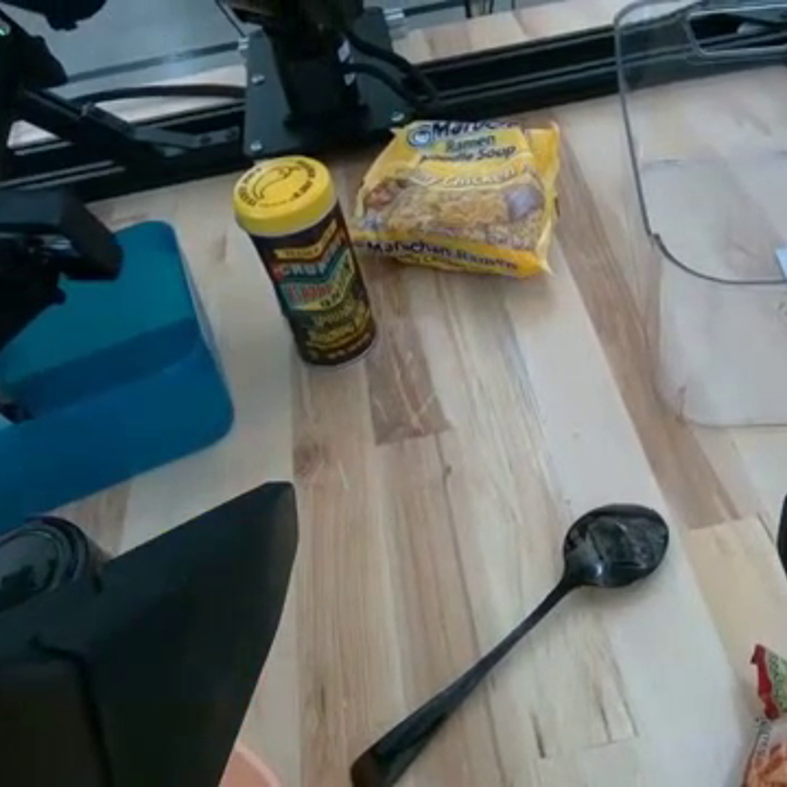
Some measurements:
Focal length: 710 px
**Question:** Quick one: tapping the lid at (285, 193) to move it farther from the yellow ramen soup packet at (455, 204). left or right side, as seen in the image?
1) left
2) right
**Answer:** 2

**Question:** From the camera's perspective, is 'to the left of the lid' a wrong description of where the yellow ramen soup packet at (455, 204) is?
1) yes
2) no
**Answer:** 1

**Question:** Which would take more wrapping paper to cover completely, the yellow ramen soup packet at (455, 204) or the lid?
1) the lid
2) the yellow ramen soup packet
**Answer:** 2

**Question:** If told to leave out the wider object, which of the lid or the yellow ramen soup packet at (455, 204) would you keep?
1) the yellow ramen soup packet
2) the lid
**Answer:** 2

